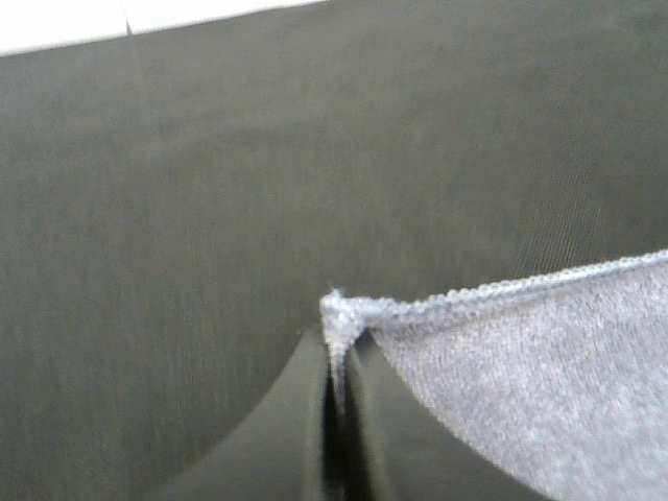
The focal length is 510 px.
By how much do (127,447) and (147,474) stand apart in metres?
0.015

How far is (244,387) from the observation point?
22.1cm

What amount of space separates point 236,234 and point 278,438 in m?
0.215

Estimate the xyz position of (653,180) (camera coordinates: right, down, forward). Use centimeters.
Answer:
(17.8, -2.6, 28.8)

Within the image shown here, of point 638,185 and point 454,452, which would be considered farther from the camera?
point 638,185

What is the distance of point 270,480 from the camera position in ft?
0.203

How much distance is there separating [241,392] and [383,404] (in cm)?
15.0

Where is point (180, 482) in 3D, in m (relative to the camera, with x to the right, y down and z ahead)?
(-0.018, 0.030, 0.062)

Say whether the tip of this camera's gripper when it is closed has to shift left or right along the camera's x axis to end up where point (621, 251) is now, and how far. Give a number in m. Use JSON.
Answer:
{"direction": "right", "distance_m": 0.142}

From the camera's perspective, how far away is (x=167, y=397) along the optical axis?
22.0cm

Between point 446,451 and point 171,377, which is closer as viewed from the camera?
point 446,451

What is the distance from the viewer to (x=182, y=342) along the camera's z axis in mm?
237

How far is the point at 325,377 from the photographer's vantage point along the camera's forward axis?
9.4 centimetres

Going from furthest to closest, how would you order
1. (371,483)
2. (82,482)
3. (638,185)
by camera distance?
1. (638,185)
2. (82,482)
3. (371,483)

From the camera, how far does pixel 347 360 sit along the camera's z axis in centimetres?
10.0

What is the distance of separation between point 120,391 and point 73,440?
24 millimetres

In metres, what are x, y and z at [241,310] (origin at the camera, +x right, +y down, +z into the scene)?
(-0.043, 0.040, 0.247)

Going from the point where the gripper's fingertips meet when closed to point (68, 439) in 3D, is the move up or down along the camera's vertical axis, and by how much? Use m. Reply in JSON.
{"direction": "down", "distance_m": 0.053}

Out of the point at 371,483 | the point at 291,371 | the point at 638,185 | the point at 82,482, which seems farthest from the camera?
the point at 638,185

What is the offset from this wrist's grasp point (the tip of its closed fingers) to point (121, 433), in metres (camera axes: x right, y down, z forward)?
(-0.085, 0.051, 0.089)

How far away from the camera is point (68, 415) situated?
0.701ft

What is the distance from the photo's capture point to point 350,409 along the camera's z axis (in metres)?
0.093

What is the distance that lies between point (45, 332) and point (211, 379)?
8.6cm

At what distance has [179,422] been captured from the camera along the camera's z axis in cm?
21.2

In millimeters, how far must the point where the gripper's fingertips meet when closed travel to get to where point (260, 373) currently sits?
113
